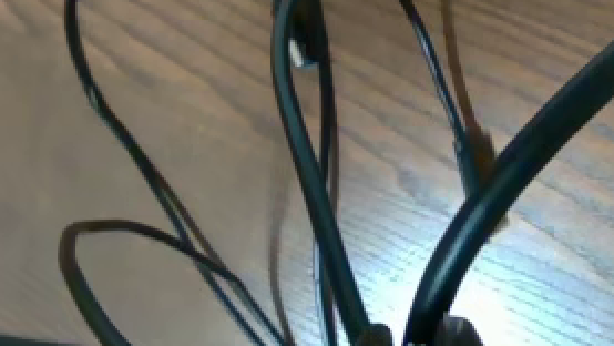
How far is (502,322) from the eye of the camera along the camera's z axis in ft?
1.012

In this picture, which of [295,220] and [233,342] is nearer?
[295,220]

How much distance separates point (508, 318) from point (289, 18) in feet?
0.551

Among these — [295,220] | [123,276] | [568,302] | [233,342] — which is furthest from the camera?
[123,276]

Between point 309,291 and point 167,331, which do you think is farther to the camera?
point 167,331

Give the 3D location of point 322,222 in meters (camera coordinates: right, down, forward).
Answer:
(0.008, 0.023, 0.336)

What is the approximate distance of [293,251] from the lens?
358 mm

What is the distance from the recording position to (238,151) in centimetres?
36.7

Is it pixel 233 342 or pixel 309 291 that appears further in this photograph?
pixel 233 342

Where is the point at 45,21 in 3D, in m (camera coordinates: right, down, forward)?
(-0.145, -0.086, 0.423)

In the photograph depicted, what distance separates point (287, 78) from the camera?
1.125 feet

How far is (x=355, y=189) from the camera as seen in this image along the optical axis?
33.7cm

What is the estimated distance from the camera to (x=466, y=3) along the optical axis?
0.301m

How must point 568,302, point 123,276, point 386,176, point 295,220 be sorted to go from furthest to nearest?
1. point 123,276
2. point 295,220
3. point 386,176
4. point 568,302

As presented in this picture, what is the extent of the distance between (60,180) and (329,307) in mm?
179

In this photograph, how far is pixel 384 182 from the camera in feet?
1.081

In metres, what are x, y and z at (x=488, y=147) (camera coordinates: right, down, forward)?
(0.079, -0.011, 0.303)

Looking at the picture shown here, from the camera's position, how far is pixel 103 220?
16.39 inches

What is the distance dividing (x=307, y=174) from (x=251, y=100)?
4.9 centimetres

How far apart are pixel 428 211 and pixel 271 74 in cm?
10.1

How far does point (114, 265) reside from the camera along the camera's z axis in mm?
416

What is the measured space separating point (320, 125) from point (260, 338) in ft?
0.371

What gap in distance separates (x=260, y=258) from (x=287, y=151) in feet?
0.184
